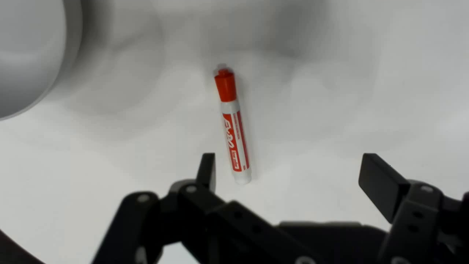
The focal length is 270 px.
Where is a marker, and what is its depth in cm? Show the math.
Pixel: (234, 136)
Edges: (222, 66), (243, 183)
Size in pixels = sqrt((243 - 222)^2 + (183 - 66)^2) = 119 px
True size: about 12.5 cm
Depth = focal length * true size / size in pixels = 270 * 12.5 / 119 = 28.4 cm
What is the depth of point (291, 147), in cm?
28.7
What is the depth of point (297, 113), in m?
0.270
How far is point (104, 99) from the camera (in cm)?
26.6
